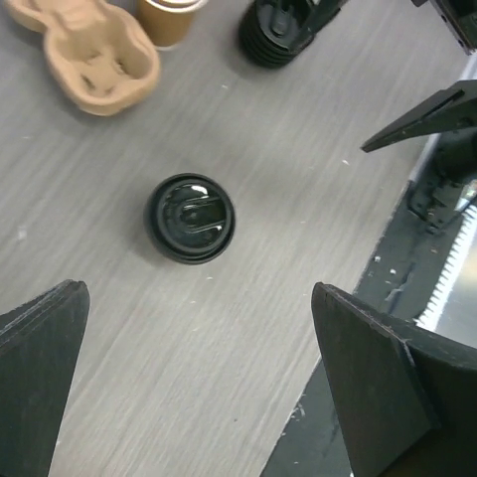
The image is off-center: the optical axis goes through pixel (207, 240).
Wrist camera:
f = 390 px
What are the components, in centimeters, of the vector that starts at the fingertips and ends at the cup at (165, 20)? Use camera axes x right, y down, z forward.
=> (-4.3, -26.0, 27.6)
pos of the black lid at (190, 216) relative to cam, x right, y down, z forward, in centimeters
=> (-1.6, -2.3, 36.6)
